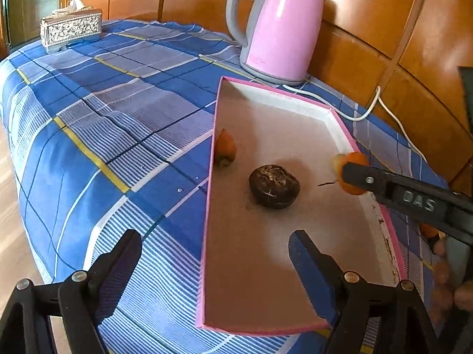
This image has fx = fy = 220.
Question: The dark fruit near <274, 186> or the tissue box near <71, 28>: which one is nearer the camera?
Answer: dark fruit

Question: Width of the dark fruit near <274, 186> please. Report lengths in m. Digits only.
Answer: 0.044

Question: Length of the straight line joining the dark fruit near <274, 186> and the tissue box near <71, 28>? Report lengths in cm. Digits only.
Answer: 59.2

